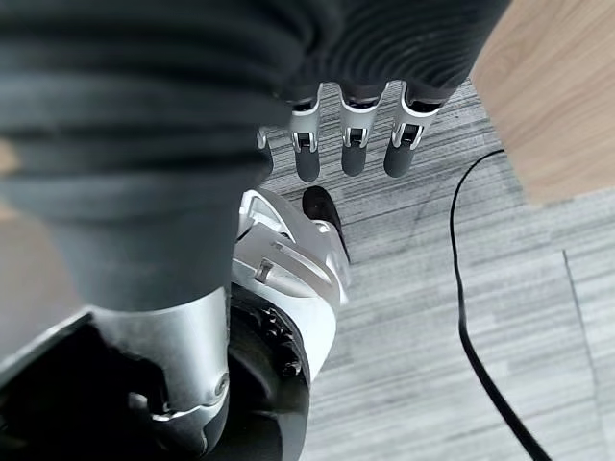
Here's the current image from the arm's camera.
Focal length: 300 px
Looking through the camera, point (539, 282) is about 63.5 cm away.
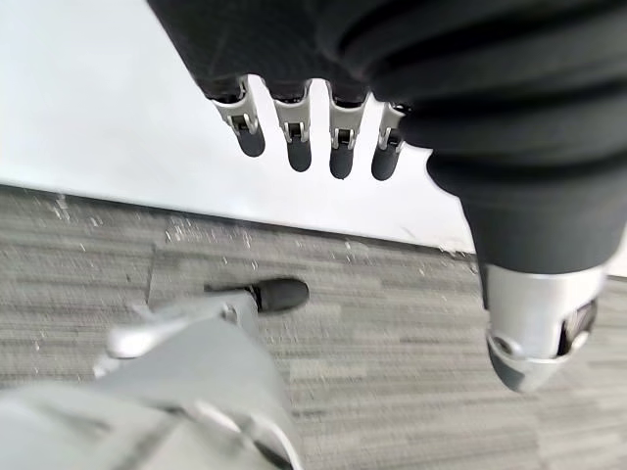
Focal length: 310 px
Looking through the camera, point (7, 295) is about 46.4 cm away.
